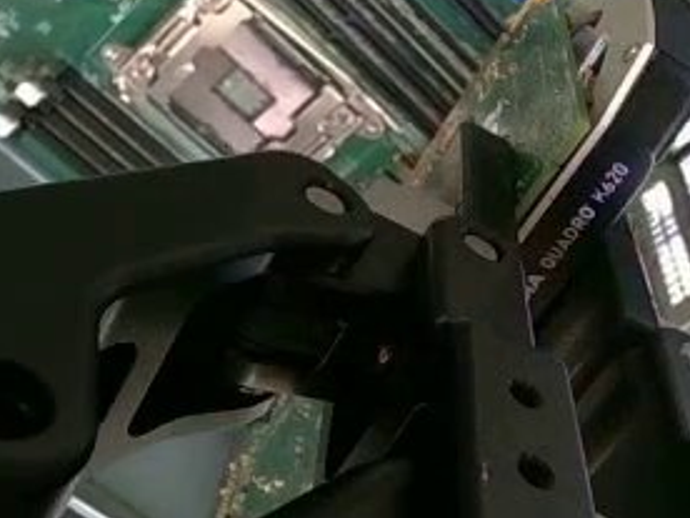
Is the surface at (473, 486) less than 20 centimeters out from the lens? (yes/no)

Yes.

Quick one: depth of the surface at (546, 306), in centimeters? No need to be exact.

14 centimeters.

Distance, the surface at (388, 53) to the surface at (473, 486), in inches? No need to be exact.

13 inches.

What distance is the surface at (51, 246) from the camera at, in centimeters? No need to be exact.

9 centimeters.

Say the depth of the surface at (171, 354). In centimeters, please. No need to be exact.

11 centimeters.

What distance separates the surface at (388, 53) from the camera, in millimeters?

399 millimeters.

